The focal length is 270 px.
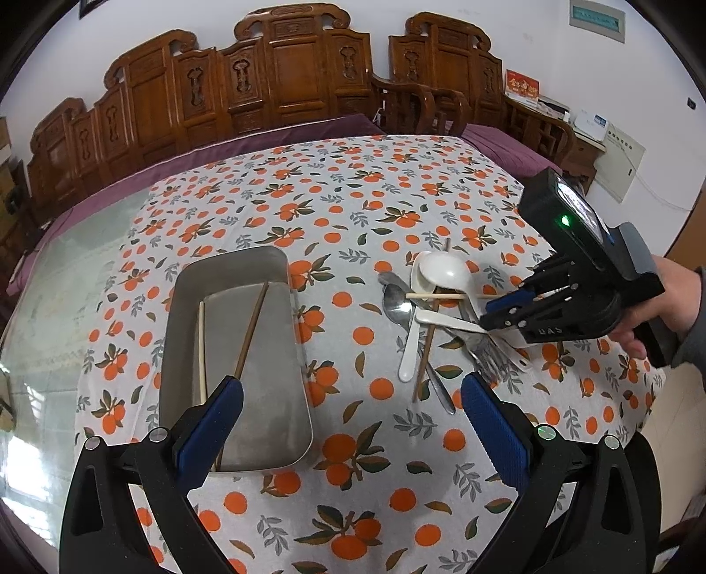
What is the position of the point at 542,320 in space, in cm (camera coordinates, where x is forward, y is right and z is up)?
(16.5, 14.1, -1.5)

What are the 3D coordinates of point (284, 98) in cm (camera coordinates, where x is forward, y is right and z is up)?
(94.5, -30.6, 90.7)

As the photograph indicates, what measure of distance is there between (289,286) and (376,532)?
24.3 centimetres

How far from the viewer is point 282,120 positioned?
1005 mm

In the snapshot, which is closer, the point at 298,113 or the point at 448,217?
the point at 448,217

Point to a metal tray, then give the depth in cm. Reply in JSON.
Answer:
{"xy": [238, 442], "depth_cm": 19.9}

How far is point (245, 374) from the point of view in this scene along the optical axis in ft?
0.78

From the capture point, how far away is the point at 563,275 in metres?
0.19

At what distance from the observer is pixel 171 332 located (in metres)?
0.21

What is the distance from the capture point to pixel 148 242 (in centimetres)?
36.7

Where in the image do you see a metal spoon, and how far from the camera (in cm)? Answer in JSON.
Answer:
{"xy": [397, 303], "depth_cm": 27.5}

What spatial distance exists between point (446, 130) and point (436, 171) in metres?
0.51

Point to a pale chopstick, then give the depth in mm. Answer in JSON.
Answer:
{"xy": [202, 349], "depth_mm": 247}

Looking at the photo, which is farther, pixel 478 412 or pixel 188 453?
pixel 478 412

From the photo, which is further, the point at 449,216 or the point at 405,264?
the point at 449,216

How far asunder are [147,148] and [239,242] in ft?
3.83

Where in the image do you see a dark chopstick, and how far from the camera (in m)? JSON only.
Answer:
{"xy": [252, 327], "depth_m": 0.267}

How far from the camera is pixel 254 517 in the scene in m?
0.16

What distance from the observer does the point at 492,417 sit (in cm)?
8.2

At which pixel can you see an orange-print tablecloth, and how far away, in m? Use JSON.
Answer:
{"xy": [353, 199], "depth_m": 0.413}

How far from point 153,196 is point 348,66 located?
1042 millimetres

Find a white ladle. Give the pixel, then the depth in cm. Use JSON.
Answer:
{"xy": [444, 272], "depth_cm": 27.4}

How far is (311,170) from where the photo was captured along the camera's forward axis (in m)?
0.48
